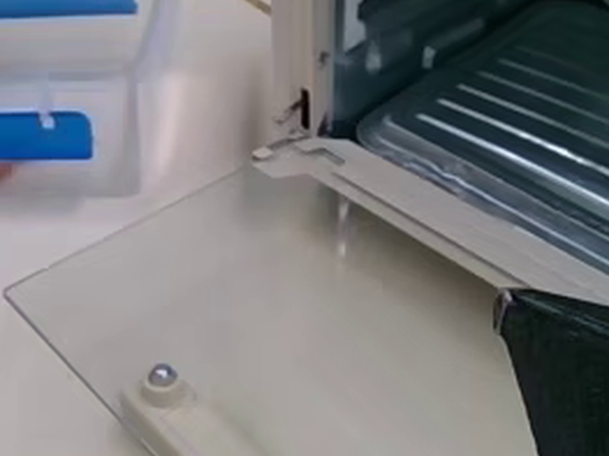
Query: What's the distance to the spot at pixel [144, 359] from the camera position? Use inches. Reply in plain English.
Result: Measured from the camera, the spot at pixel [144, 359] is 13.3 in away.
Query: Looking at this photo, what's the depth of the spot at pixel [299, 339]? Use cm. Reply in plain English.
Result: From where the picture was taken, the spot at pixel [299, 339] is about 34.6 cm away.
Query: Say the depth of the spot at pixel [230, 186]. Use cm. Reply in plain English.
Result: The camera is separated from the spot at pixel [230, 186] by 42.4 cm.
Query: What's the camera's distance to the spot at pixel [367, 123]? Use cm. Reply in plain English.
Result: The spot at pixel [367, 123] is at a depth of 38.9 cm.
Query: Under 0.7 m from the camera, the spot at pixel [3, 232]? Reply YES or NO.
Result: YES
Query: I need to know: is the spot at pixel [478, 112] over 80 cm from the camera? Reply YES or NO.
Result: NO
